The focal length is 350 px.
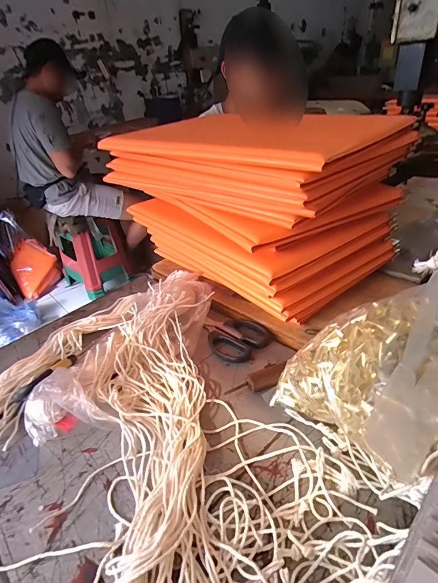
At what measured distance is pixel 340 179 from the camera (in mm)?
340

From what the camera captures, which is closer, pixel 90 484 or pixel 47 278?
pixel 90 484

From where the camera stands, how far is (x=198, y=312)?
513mm

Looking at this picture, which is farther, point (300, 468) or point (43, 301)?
point (43, 301)

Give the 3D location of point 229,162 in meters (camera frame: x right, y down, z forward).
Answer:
(0.011, -0.131, 0.350)

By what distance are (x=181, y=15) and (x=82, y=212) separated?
1430 millimetres

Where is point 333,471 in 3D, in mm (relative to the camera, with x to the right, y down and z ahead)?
(101, 159, 307)

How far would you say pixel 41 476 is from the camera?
13.13 inches

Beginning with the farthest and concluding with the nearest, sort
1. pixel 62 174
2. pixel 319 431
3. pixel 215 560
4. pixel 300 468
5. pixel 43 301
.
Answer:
pixel 43 301 > pixel 62 174 > pixel 319 431 > pixel 300 468 > pixel 215 560

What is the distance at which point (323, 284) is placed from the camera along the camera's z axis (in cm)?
43.9

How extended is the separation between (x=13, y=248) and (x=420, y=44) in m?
2.510

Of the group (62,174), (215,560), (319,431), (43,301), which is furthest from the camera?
(43,301)

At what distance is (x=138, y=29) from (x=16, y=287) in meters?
1.810

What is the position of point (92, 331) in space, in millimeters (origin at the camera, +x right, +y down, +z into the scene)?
(-181, 58, 498)

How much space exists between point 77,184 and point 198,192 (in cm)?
159.6

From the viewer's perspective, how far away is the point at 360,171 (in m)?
0.366

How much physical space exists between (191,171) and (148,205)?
21.3 cm

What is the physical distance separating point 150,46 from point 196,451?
8.882 ft

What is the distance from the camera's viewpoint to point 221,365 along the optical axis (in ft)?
1.439

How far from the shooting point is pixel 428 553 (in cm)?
15.4

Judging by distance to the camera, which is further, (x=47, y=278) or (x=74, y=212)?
(x=47, y=278)

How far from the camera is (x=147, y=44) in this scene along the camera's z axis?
2.254 m

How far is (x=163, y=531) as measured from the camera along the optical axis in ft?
0.869
